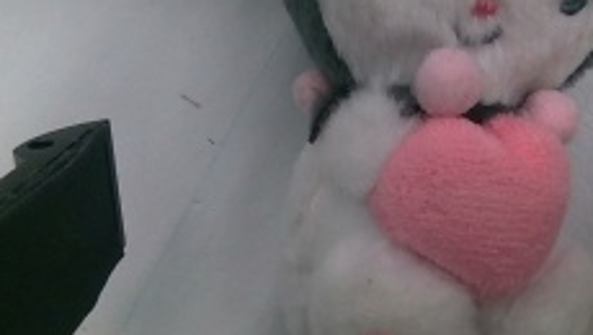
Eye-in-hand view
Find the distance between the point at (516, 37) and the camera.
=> 7.6 cm
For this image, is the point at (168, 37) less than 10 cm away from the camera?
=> No
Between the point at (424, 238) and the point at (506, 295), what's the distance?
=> 1.5 cm
